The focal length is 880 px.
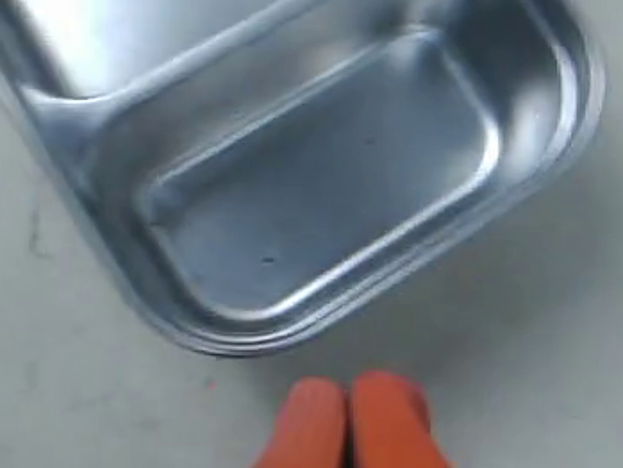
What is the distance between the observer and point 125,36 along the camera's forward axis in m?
0.303

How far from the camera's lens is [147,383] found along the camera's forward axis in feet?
0.936

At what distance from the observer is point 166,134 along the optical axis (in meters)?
0.282

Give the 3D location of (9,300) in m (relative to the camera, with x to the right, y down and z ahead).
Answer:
(-0.096, 0.021, 0.288)

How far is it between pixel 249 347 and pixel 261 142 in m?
0.098

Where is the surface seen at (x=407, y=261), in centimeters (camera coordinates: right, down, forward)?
(2.6, 0.8, 23.9)

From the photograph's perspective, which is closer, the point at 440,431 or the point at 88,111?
the point at 88,111

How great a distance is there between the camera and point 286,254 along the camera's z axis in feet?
0.964

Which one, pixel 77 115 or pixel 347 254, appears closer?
pixel 77 115

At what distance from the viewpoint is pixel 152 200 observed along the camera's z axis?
29.5cm

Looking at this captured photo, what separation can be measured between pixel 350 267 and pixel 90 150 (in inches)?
3.77

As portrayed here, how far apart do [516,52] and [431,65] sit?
3.3 cm

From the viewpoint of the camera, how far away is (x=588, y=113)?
247 mm

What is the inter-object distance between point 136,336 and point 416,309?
0.302 ft

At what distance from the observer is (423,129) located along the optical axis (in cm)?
30.4

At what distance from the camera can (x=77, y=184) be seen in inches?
9.28

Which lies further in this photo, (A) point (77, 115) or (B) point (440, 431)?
(B) point (440, 431)

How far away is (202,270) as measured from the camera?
292mm

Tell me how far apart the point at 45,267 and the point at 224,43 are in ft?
0.320

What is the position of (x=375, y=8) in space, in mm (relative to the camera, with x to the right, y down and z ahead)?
(21, -74, 286)

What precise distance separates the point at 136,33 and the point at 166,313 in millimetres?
113
